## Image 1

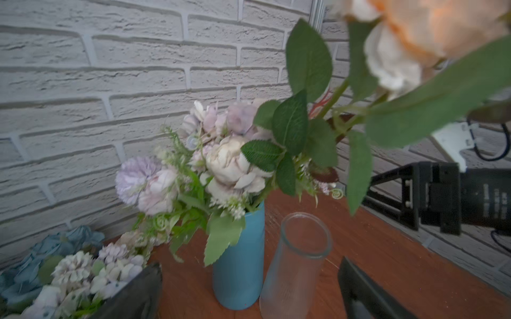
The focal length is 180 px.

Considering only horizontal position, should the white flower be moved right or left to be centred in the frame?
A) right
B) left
A) right
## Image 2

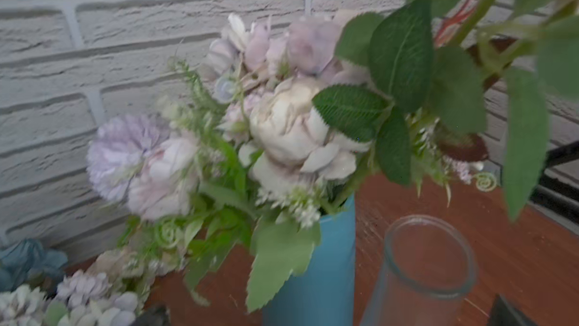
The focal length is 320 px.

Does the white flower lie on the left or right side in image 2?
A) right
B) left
B) left
